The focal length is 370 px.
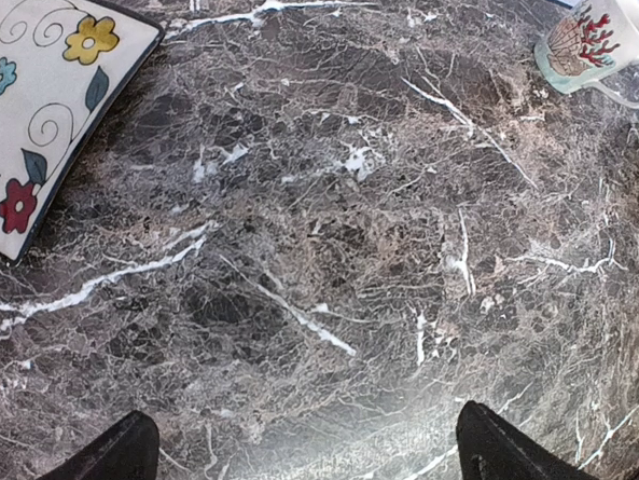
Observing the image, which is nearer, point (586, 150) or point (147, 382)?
point (147, 382)

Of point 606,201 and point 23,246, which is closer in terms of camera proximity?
point 23,246

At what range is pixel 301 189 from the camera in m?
0.261

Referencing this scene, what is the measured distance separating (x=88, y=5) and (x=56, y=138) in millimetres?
122

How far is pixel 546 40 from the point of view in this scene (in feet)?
1.085

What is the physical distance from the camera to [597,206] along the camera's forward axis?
348 millimetres

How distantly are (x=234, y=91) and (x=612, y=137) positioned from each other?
0.479 m

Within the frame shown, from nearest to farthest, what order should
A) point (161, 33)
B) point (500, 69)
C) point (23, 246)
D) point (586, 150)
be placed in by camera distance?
point (23, 246), point (161, 33), point (500, 69), point (586, 150)

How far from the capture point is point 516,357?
29.0cm

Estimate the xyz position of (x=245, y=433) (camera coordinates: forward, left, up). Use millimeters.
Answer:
(228, 50, -133)

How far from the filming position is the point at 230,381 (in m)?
0.231

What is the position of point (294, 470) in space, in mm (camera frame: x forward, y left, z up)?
(232, 16, -167)

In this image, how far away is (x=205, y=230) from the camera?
0.241 metres

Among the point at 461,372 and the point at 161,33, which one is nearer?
the point at 161,33

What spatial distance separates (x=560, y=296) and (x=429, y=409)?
179 mm

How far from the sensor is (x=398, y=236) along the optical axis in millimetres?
275

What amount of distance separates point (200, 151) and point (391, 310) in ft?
0.587

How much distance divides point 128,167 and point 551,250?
377 millimetres

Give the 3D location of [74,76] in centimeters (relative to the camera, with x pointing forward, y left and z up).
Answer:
(21.9, 18.5, 12.5)

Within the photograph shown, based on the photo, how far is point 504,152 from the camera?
31.6 cm

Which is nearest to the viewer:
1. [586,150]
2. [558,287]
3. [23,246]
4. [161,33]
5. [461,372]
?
[23,246]

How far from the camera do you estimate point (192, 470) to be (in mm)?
215

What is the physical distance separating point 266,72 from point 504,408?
1.149ft
